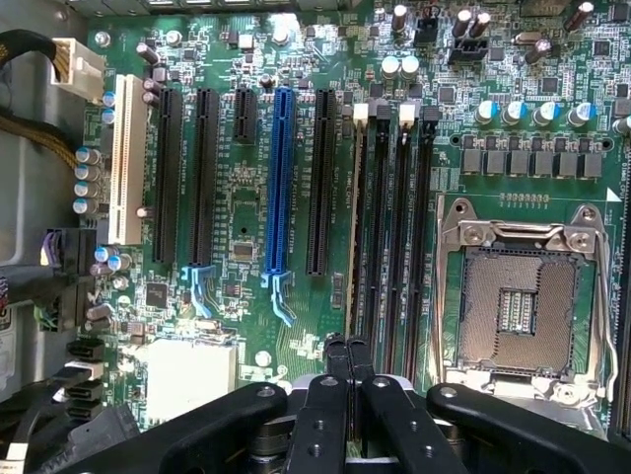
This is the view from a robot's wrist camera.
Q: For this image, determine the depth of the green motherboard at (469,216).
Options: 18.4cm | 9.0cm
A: 18.4cm
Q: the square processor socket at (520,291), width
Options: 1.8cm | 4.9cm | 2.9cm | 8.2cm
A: 4.9cm
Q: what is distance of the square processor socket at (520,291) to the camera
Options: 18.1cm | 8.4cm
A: 18.1cm
